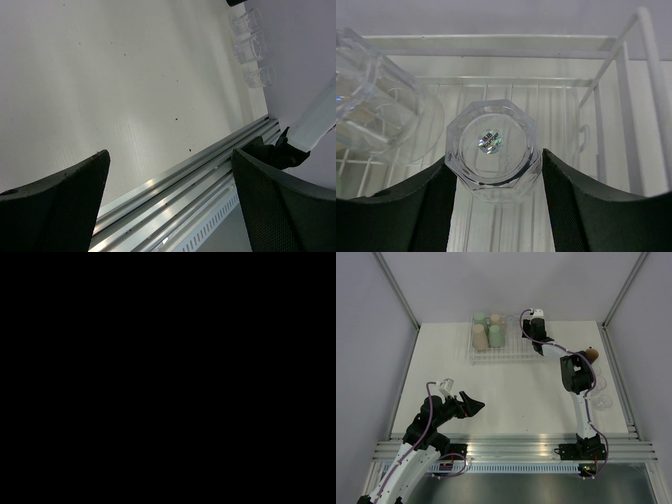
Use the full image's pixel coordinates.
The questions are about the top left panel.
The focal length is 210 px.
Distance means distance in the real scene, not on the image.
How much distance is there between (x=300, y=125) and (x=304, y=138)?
3.0cm

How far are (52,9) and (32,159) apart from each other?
19.0 centimetres

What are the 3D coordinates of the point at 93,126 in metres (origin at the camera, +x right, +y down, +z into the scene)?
(-0.106, -0.001, 0.281)

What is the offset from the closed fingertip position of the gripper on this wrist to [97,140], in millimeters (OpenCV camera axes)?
(-99, 0, 133)

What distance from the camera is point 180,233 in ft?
1.212

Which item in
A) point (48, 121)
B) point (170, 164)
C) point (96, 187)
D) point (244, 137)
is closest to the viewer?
point (96, 187)

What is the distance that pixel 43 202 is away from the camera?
2.87 inches

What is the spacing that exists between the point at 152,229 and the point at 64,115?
220mm

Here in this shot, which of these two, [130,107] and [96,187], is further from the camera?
[130,107]

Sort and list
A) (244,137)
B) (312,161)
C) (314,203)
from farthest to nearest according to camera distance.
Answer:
1. (312,161)
2. (244,137)
3. (314,203)

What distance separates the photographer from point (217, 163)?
47.9cm

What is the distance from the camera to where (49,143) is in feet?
0.789

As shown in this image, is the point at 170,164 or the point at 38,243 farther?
the point at 170,164

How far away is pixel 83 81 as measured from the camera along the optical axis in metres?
0.278

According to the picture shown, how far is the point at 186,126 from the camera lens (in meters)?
0.417

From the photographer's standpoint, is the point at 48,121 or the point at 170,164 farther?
the point at 170,164

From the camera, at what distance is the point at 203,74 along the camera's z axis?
48.0cm

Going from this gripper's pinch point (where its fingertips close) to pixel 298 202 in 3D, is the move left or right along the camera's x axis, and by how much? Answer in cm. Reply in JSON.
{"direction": "right", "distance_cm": 4.5}

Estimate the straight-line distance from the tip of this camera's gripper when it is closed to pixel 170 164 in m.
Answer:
0.230

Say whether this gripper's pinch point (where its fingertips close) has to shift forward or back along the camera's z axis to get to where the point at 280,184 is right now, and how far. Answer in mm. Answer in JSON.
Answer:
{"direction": "back", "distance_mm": 66}

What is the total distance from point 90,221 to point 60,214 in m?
0.035

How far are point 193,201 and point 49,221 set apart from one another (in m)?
0.362

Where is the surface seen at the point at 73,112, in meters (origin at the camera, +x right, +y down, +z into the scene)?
(-0.125, -0.019, 0.264)

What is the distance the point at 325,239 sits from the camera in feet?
0.199

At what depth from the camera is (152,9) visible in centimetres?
38.8

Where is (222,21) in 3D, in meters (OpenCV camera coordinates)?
(0.146, -0.301, 0.581)

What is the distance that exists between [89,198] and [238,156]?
0.303 ft
